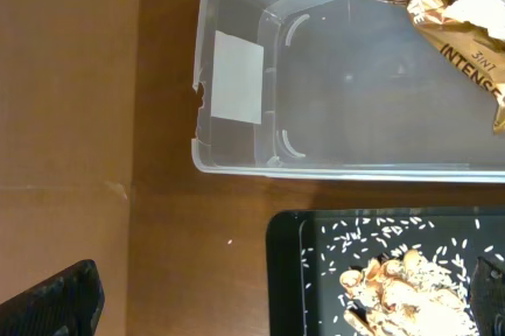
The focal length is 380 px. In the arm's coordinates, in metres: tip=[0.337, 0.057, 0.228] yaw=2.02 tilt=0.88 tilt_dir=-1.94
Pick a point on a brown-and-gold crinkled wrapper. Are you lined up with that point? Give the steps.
Brown-and-gold crinkled wrapper: at (478, 54)
Going straight down, the gripper lands at: (490, 228)
Gap right in the image ~ 0.006 m, ignoring height (the point only appears left of the landing spot because of the viewpoint)
Gap up in the image ~ 0.119 m
Image right, in the arm's axes = (cos(yaw), sin(yaw)) = (cos(2.02), sin(2.02)) = (-0.434, 0.901)
Image up, in the arm's axes = (-sin(yaw), cos(yaw)) = (-0.901, -0.434)
Move = gap right * image right + gap up * image up = 0.006 * (-0.434, 0.901) + 0.119 * (-0.901, -0.434) = (-0.110, -0.046) m
Goal = tip + move = (0.337, 0.057) + (-0.110, -0.046) = (0.227, 0.011) m
Length of the move = sqrt((-0.110)**2 + (-0.046)**2) = 0.119 m
Lined up (within 0.02 m)? 0.119 >= 0.02, so no
